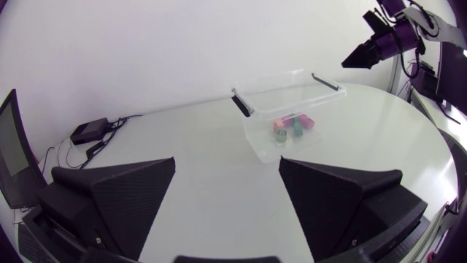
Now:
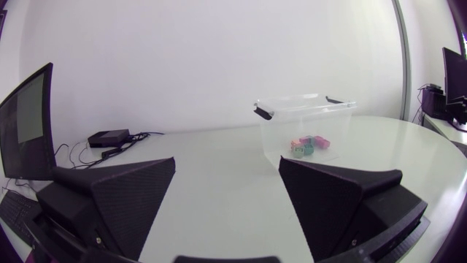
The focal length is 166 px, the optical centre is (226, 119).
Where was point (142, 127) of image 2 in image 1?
[119, 111]
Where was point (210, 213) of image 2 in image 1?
[199, 214]
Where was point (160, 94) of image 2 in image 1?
[131, 76]
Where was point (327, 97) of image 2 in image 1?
[313, 74]
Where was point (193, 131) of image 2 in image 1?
[171, 107]
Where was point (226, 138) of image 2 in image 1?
[206, 115]
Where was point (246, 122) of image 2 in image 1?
[224, 94]
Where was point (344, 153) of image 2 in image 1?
[329, 134]
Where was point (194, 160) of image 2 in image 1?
[175, 149]
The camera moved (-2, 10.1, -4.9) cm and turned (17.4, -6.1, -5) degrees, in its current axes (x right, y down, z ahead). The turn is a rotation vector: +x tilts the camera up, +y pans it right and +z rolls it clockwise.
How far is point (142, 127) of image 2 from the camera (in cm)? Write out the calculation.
Match in image 1: (119, 111)
Lens distortion: too large to triangulate
Depth: about 80.8 cm
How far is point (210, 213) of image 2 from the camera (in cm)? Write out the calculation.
Match in image 1: (199, 214)
Lens distortion: too large to triangulate
Depth: about 30.0 cm
